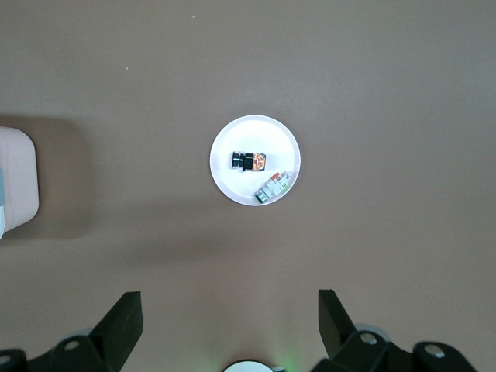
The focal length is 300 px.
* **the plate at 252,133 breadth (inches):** 7.2
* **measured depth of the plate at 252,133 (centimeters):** 61.5
